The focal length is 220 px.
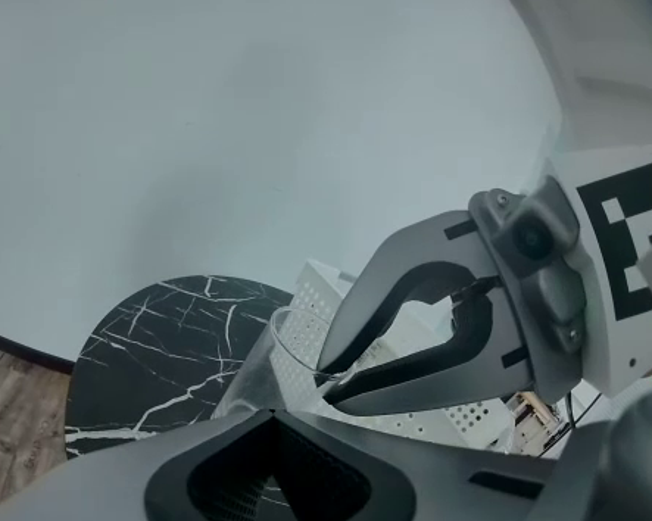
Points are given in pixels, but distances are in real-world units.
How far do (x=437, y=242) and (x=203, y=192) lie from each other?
23.41 inches

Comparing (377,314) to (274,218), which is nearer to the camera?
(377,314)

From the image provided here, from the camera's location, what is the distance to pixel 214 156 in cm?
51.7

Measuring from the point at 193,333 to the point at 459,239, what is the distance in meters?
0.414

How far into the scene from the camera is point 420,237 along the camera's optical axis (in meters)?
0.118

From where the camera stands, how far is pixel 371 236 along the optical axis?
32.22 inches

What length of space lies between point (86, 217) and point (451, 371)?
794 millimetres

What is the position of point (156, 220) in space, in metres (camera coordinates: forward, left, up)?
(0.501, 0.453, 0.131)

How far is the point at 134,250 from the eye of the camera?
495 mm

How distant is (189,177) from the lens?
19.87 inches

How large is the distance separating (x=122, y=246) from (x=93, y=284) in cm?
18.4

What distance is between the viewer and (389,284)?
0.378ft

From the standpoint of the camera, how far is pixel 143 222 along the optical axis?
485 millimetres

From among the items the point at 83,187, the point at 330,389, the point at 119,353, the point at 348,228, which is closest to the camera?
the point at 330,389

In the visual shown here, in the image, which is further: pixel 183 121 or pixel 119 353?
pixel 183 121

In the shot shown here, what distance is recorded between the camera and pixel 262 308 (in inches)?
22.26

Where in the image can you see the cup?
(261, 362)

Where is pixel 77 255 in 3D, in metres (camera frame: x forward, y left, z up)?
(0.406, 0.720, 0.054)
